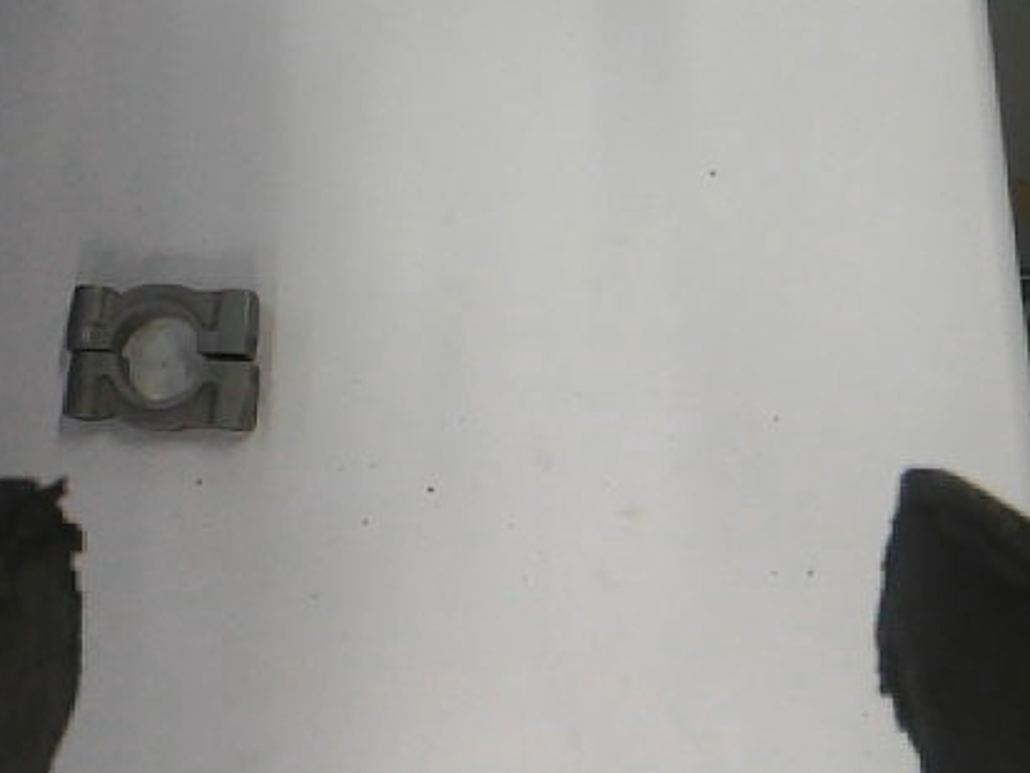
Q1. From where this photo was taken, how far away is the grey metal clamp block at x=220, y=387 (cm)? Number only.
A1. 33.5

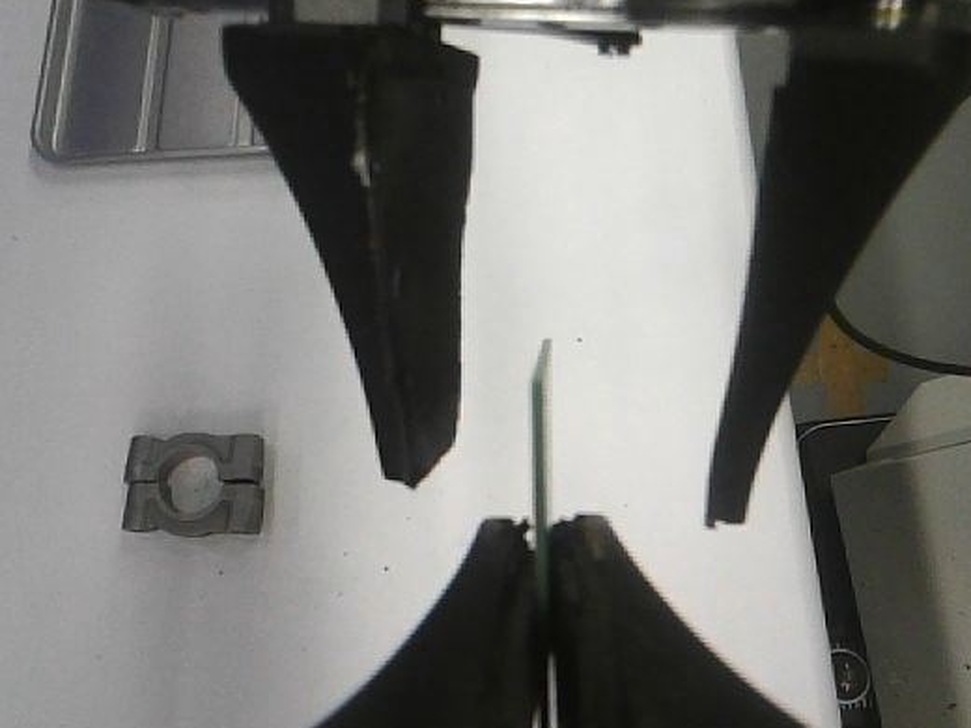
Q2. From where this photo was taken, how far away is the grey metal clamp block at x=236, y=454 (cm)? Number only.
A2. 36.2

